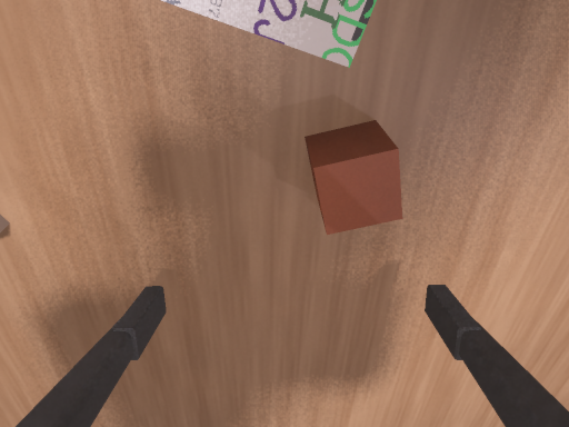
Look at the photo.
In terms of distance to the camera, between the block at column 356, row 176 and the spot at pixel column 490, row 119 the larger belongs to the spot at pixel column 490, row 119.
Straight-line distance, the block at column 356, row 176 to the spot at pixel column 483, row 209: 8 centimeters.
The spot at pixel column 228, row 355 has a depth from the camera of 21 centimeters.
